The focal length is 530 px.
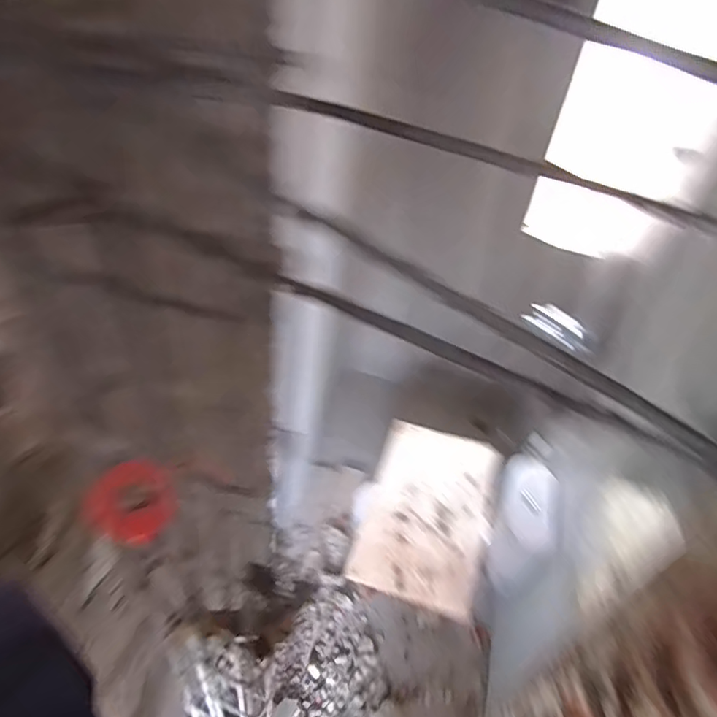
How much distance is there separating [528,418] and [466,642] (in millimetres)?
1078

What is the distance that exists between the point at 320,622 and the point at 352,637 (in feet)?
0.46

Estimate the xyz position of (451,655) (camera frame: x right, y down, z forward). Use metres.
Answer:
(0.385, 1.228, 2.208)

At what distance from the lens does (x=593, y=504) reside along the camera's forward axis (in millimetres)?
1785

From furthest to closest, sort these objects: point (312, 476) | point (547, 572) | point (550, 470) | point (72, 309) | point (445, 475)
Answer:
point (312, 476), point (445, 475), point (550, 470), point (547, 572), point (72, 309)

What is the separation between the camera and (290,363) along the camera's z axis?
110.90 inches

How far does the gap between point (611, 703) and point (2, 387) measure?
2.429 ft

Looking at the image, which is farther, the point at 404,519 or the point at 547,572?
the point at 404,519

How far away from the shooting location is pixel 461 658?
2.19 meters

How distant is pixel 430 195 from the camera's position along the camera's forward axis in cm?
70.4

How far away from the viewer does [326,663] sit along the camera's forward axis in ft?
6.83

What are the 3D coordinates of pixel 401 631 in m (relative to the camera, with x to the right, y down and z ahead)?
(0.187, 1.176, 2.295)

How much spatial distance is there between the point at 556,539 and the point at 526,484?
253 mm

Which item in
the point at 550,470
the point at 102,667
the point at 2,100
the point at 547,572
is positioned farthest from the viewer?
the point at 550,470

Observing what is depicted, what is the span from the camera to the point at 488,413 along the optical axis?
2799 mm

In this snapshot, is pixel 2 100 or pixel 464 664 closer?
pixel 2 100

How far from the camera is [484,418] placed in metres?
2.81

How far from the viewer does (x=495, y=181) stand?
2.234 ft

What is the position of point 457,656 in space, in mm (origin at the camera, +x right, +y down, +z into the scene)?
(408, 1229, 2199)

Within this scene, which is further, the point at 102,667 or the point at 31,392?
the point at 102,667

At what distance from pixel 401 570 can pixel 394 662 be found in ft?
1.57

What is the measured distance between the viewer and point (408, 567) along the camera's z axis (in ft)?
6.61

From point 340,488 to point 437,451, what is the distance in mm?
548
